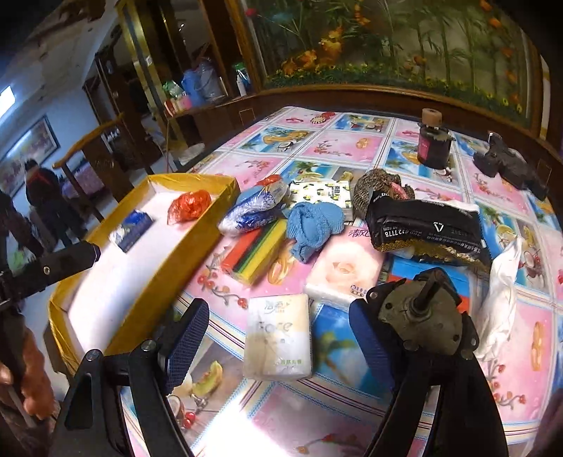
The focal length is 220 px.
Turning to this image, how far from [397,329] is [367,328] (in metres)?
0.027

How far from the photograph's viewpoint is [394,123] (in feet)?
1.340

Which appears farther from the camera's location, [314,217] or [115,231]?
[115,231]

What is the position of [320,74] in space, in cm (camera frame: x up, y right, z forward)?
(100.4, 25.3, 98.2)

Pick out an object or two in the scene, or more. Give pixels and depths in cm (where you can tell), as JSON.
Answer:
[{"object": "table", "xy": [316, 147], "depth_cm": 37.5}, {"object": "black packet", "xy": [425, 225], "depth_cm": 13.9}, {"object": "pink tissue pack", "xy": [345, 274], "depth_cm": 16.1}, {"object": "blue cloth", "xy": [309, 225], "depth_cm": 18.2}, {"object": "cork-coloured cap", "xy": [431, 117], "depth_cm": 21.9}, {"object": "white crumpled bag", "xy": [503, 299]}]

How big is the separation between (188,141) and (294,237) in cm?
219.6

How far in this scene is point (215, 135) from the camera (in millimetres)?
1527

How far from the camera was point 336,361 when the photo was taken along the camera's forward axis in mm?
141

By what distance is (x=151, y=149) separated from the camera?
291.3cm

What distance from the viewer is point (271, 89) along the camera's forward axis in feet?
3.924

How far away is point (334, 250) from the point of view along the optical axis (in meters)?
0.179

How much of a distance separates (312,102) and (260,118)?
0.779 metres

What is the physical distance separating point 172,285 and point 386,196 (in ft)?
0.733

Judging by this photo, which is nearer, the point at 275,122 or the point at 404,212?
the point at 404,212

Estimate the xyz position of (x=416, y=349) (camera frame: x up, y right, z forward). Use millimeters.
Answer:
(-42, 55, 65)

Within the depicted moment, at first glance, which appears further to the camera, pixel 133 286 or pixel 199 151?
pixel 199 151

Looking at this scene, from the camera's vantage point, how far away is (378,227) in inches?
5.88

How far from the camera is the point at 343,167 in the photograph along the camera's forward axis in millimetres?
309
